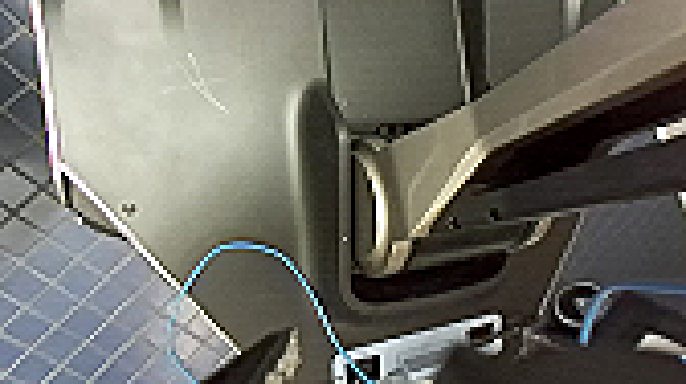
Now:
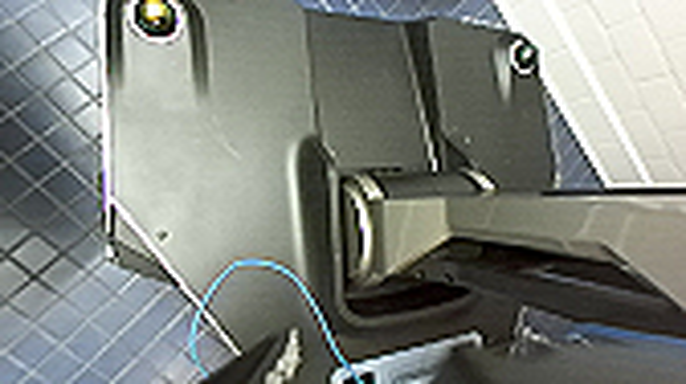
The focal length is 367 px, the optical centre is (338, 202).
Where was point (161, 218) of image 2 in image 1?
[127, 188]
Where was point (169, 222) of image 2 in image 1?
[138, 193]
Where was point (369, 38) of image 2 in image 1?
out of view
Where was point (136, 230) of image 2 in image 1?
[97, 204]
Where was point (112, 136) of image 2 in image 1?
[53, 82]
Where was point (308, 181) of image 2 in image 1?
[312, 144]
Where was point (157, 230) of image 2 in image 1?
[123, 203]
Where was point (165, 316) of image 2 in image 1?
hidden
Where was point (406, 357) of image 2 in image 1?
[415, 340]
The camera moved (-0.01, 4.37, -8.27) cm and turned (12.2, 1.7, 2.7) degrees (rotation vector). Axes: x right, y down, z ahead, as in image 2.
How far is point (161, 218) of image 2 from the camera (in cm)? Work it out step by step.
In image 1: (127, 188)
Lens distortion: small
Without the rotation = (127, 188) rotated by (-12.2, -1.7, -2.7) degrees = (110, 278)
Parallax in y = 278 - 218 = 60 px
Pixels from centre = 278 - 202 = 76 px
Depth = (focal length * move down - pixels from centre * move ahead) / parallax = (367 * 4.37 - 76 * (-8.27)) / 60 = (1603.79 - (-628.52)) / 60 = 2232.31 / 60 = 37.2 cm
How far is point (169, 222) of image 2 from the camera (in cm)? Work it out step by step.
In image 1: (138, 193)
Lens distortion: small
Without the rotation = (138, 193) rotated by (-12.2, -1.7, -2.7) degrees = (121, 283)
Parallax in y = 283 - 222 = 61 px
Pixels from centre = 283 - 202 = 81 px
Depth = (focal length * move down - pixels from centre * move ahead) / parallax = (367 * 4.37 - 81 * (-8.27)) / 61 = (1603.79 - (-669.87)) / 61 = 2273.66 / 61 = 37.3 cm
